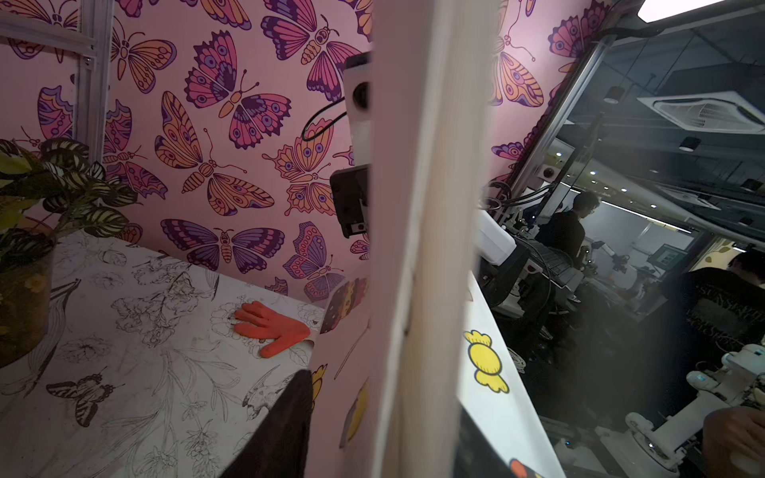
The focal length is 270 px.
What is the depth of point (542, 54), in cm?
61.3
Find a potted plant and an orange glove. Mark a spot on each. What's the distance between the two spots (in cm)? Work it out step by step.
Potted plant: pixel (54, 176), depth ≈ 39.7 cm
Orange glove: pixel (264, 324), depth ≈ 63.0 cm
Gap in the image plane ≈ 35.4 cm
Depth gap = 63.0 - 39.7 = 23.3 cm
Total distance = √(gap in the image plane² + depth gap²) = √(35.4² + 23.3²) = 42.4 cm
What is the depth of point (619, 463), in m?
0.688
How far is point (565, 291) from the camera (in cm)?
61.0
